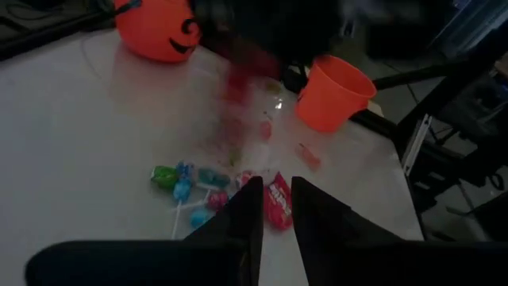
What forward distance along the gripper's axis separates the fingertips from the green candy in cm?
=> 19 centimetres ahead.
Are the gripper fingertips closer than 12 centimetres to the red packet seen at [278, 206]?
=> No
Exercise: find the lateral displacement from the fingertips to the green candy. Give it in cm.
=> Looks like 12 centimetres to the left.
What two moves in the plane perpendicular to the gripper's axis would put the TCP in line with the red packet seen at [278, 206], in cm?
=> Move the gripper 2 centimetres to the right and 15 centimetres down.
